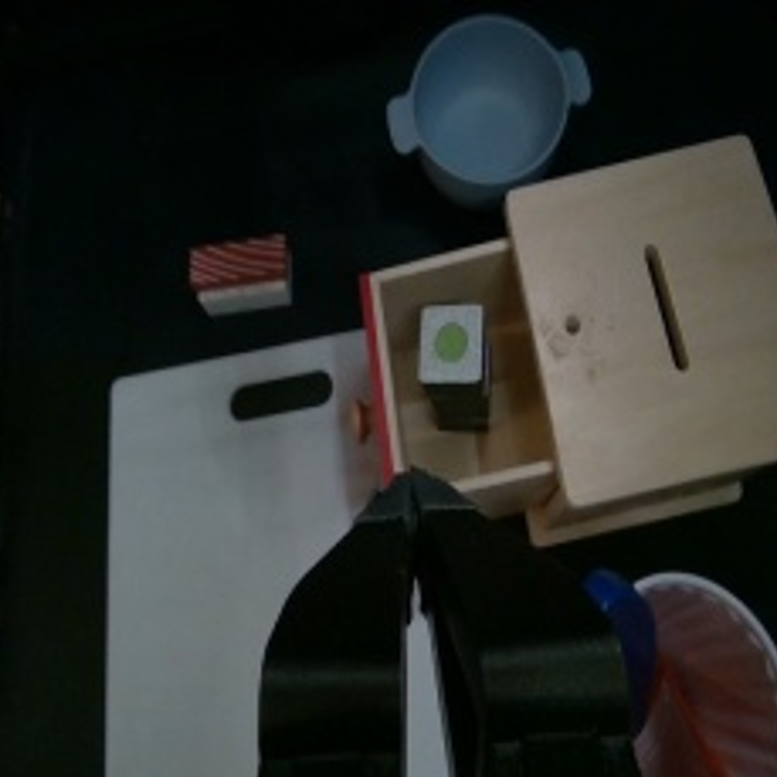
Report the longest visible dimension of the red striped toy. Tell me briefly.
Roughly 8.1 cm at its longest.
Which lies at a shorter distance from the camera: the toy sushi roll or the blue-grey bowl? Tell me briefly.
the toy sushi roll
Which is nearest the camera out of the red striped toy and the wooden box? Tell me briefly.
The wooden box is closer.
